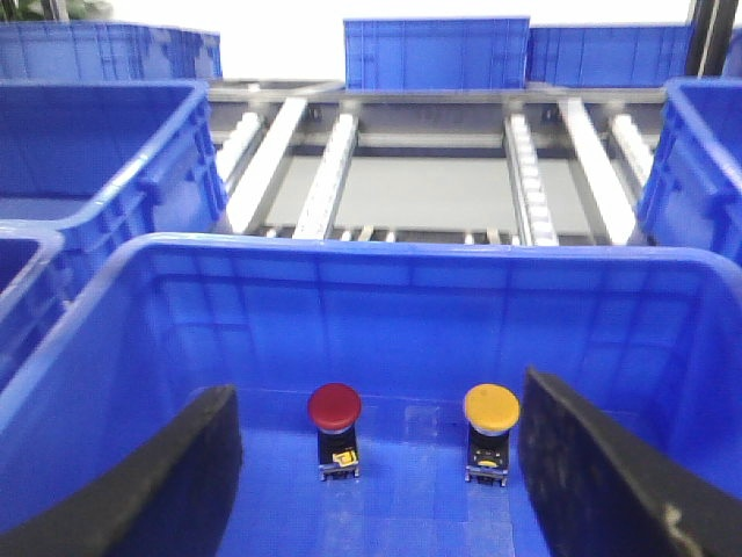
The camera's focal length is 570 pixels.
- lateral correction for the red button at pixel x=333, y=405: Left.
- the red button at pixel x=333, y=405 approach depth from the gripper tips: 248 mm.
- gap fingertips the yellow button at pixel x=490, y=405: 301 mm.
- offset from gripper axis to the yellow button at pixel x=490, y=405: Right by 81 mm, then down by 160 mm.
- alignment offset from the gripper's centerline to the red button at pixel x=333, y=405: Left by 29 mm, then down by 165 mm.
